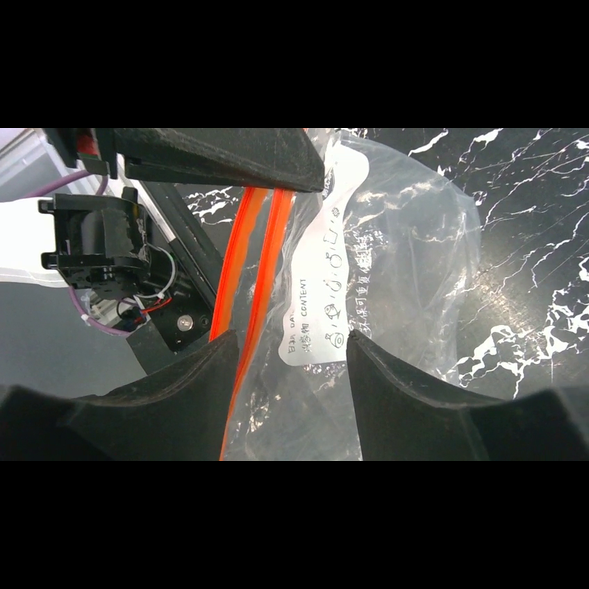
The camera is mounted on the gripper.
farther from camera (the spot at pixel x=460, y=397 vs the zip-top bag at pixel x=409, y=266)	The zip-top bag at pixel x=409, y=266
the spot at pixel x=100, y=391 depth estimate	37.3 centimeters
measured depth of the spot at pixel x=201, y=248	38.5 centimeters
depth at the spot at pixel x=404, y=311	33.9 centimeters
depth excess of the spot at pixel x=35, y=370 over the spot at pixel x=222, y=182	26.6 centimeters
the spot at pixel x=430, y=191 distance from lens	35.5 centimeters
